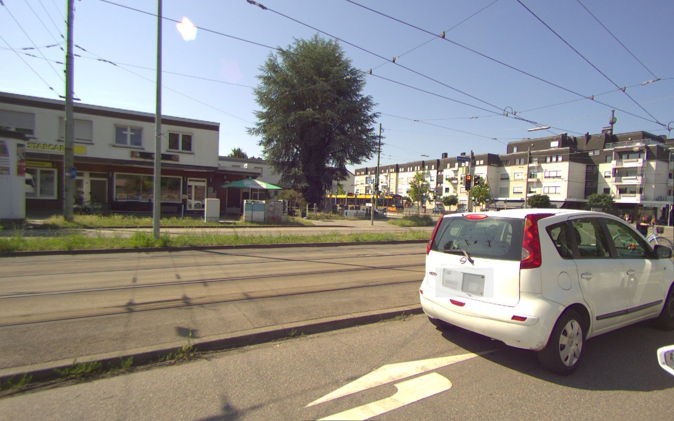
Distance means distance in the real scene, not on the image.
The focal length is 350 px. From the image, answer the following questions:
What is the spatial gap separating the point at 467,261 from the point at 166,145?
30154 millimetres

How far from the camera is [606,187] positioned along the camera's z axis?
61.3 meters

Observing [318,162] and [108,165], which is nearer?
[108,165]

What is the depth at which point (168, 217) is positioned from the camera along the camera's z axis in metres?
20.3

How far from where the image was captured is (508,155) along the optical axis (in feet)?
233

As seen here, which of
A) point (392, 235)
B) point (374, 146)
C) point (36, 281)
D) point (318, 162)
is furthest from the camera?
point (374, 146)

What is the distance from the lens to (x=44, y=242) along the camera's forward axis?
338 inches

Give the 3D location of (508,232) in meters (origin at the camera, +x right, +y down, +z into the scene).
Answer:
(1.64, 0.18, 3.36)

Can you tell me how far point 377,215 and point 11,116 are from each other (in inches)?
1092

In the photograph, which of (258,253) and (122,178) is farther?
(122,178)

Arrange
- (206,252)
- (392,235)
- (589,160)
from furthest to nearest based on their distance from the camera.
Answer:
(589,160) > (392,235) > (206,252)

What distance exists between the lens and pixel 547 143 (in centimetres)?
6721

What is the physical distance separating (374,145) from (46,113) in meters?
29.5

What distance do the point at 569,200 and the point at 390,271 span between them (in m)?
68.9

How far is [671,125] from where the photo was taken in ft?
52.6

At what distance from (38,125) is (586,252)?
28.1 m

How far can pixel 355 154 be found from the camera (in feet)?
124

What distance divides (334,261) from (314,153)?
30.0m

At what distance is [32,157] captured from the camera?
74.5ft

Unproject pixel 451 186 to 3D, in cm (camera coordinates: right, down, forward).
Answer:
(2563, -589, 7925)

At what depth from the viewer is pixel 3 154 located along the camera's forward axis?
15.5 m

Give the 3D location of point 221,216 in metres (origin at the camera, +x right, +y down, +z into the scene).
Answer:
(-8.08, 0.26, 23.59)

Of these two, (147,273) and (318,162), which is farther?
(318,162)
